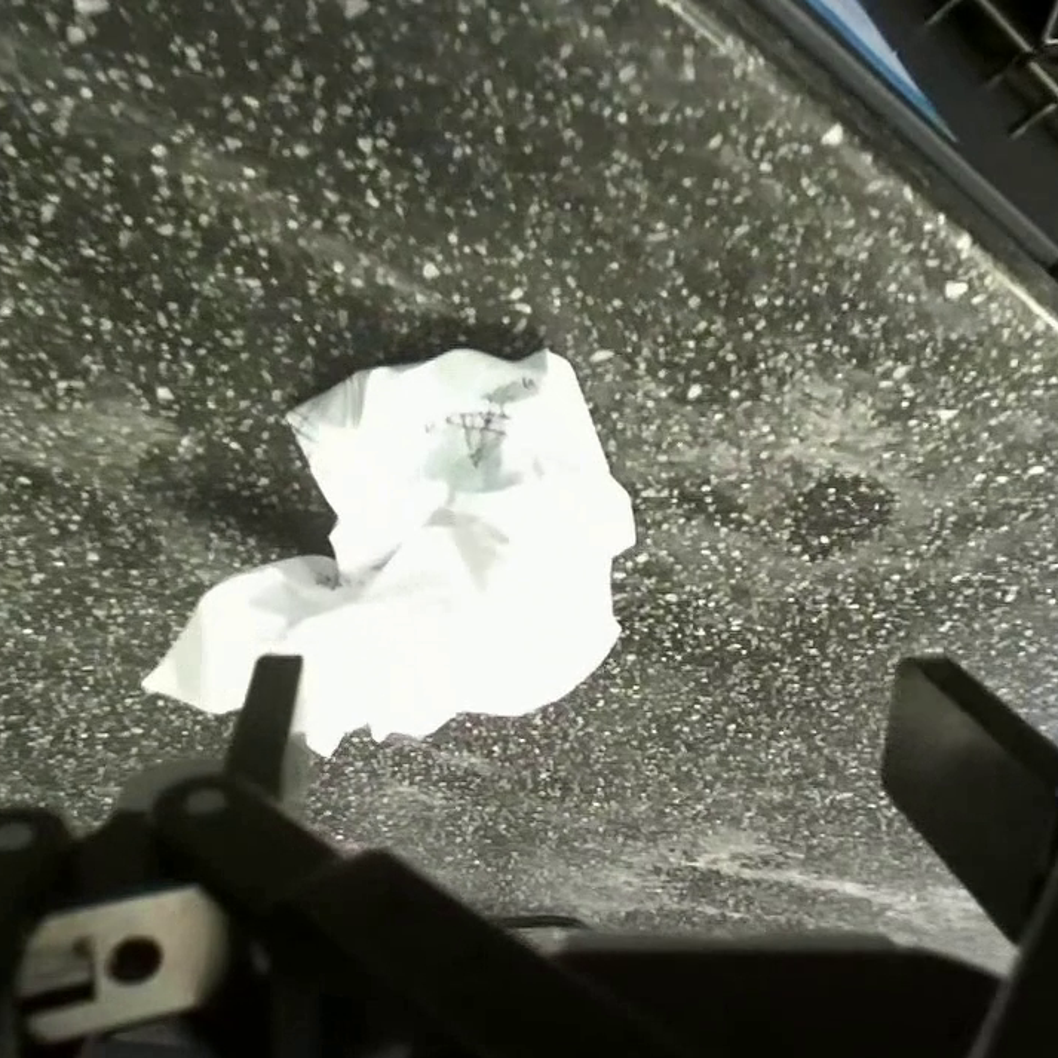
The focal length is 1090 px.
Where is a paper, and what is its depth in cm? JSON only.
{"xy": [453, 621], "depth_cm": 24.5}
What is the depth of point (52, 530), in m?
0.284
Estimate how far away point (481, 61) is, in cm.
19.3
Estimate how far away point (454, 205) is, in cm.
21.6
